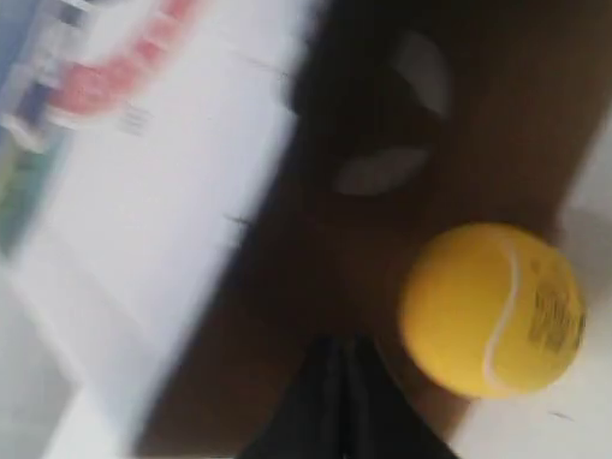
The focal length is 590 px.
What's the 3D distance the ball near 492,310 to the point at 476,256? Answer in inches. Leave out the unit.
0.7
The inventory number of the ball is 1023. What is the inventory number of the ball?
1023
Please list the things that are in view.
A yellow ball, a dark gripper tip, a brown surface, and a blurred white item with red markings.
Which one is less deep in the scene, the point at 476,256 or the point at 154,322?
point at 154,322
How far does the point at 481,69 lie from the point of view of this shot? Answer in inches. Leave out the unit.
10.3
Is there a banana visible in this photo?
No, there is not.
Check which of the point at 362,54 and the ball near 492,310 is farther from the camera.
point at 362,54
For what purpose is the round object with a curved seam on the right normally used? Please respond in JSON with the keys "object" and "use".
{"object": "tennis ball", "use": "playing tennis"}
